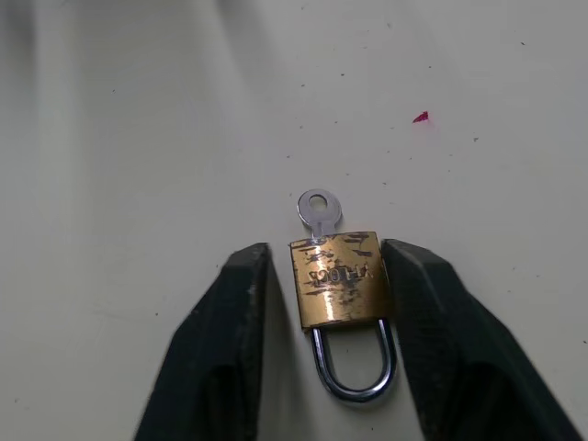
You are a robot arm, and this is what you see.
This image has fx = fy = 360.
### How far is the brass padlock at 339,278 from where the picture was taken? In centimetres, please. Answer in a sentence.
From where the picture was taken, the brass padlock at 339,278 is about 9.5 centimetres away.

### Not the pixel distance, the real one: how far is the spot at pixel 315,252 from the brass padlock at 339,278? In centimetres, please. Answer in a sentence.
distance from the spot at pixel 315,252 to the brass padlock at 339,278 is roughly 1.0 centimetres

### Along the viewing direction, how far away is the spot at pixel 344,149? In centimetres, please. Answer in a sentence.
The spot at pixel 344,149 lies at roughly 11.9 centimetres from the camera.

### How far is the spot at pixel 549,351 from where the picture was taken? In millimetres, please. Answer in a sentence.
The z-distance from the camera to the spot at pixel 549,351 is 96 millimetres.

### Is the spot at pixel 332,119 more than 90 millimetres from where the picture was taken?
Yes.

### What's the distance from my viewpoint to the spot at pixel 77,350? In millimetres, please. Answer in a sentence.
In this image, the depth of the spot at pixel 77,350 is roughly 95 millimetres.

